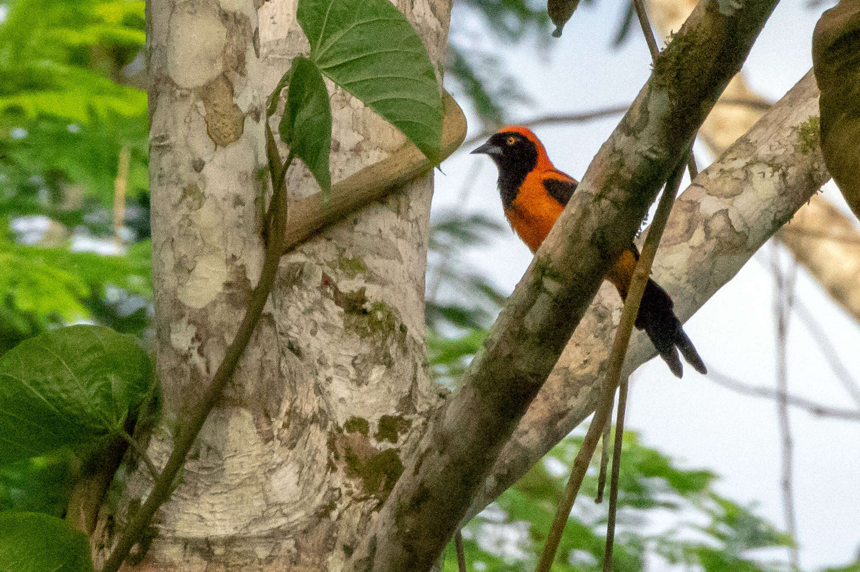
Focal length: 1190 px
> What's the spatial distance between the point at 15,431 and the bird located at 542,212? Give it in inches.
About 14 in.
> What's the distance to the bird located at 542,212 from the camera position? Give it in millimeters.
About 682 mm.
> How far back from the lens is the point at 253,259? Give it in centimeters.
About 42 cm.
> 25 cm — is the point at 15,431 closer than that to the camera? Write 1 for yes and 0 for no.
0
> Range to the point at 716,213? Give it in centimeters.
About 50 cm.
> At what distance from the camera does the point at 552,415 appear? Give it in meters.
About 0.47 m.
